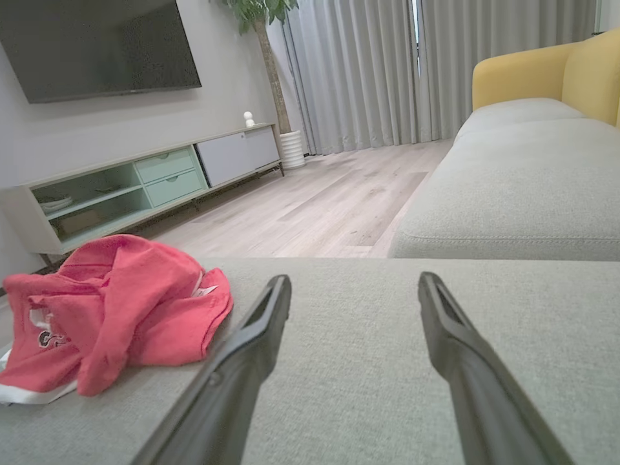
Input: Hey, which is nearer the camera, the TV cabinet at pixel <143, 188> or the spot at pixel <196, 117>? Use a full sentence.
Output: The TV cabinet at pixel <143, 188> and the spot at pixel <196, 117> differ in depth, and the closer of them is the TV cabinet at pixel <143, 188>.
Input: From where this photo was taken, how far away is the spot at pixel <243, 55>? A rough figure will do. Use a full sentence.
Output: The z-distance from the camera to the spot at pixel <243, 55> is 3.3 m.
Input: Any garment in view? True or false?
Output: true
